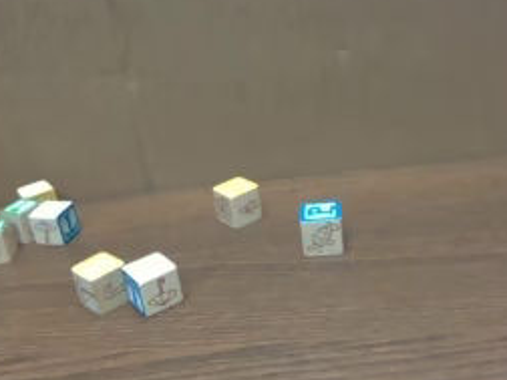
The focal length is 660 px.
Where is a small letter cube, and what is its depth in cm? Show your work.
Position in the image: (97, 276)
Edge pixels: (92, 257), (110, 308)
Span in the image = sqrt((110 - 92)**2 + (308 - 257)**2) = 54 px
True span ~ 3.9 cm
Depth = focal length * true span / span in the image = 660 * 3.9 / 54 = 47.7 cm
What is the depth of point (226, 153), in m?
0.63
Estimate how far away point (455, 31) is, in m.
0.55
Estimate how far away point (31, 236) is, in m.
0.60
